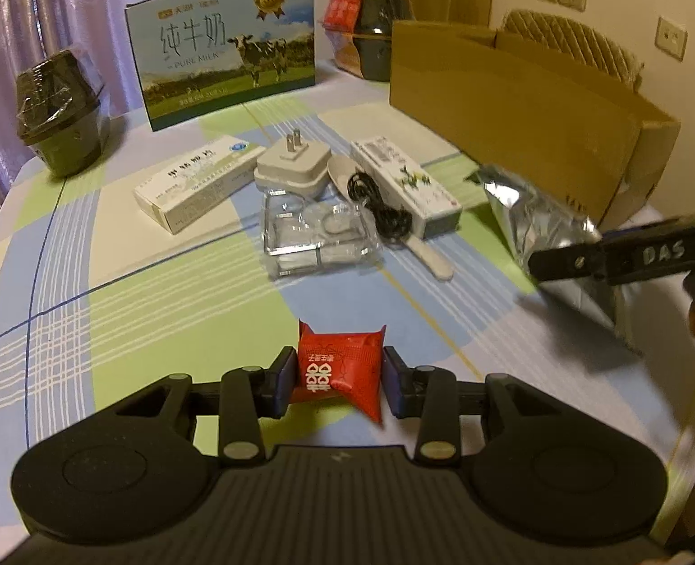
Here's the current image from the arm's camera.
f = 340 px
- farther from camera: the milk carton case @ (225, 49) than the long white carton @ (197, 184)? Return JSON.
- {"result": true}
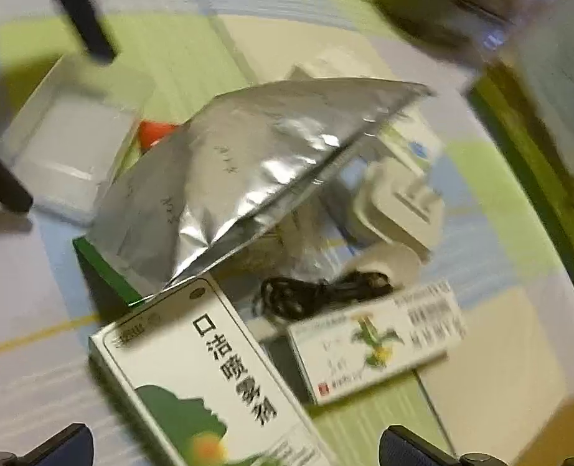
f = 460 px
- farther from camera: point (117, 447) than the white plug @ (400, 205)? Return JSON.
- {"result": false}
